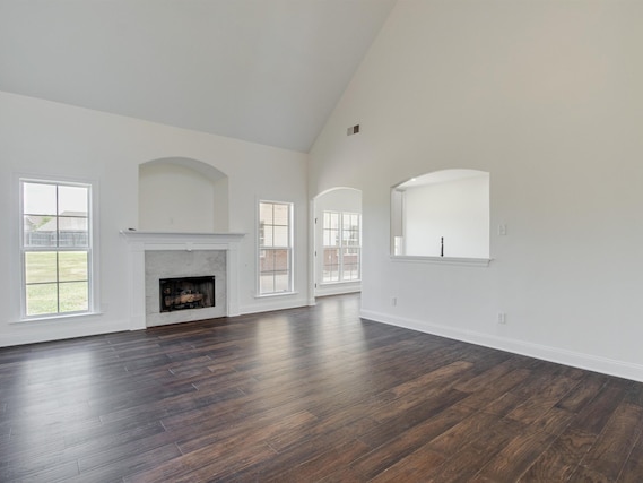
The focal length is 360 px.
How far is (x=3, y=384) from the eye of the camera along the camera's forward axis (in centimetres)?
321

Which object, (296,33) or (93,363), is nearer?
(93,363)

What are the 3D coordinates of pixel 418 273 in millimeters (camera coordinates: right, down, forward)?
(1426, 464, 5271)

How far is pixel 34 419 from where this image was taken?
8.47ft

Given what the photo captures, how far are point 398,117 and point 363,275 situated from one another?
2590 millimetres

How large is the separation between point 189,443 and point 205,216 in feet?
16.0

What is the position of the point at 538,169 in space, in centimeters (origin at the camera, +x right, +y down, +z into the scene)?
(241, -81, 400)

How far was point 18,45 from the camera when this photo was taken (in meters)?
3.97

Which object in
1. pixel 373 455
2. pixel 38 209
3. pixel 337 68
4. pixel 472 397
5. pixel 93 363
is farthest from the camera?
pixel 337 68

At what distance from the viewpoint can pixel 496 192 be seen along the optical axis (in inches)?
172

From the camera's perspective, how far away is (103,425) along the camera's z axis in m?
2.50

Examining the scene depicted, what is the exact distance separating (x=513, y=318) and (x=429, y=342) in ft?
3.39

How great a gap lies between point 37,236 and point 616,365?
22.1 feet

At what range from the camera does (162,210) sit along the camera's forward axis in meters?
6.13

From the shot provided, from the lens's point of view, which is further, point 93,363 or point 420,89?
point 420,89

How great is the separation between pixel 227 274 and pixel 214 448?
13.6ft

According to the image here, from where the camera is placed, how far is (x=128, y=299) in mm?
5179

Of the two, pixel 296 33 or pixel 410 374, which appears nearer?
pixel 410 374

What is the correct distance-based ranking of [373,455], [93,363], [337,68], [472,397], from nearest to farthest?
[373,455] < [472,397] < [93,363] < [337,68]

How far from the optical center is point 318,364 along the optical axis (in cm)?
377

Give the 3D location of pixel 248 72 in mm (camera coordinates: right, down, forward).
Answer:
(-1089, -2493, 5280)

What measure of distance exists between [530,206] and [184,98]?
4.85 m

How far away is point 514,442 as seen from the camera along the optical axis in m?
2.32
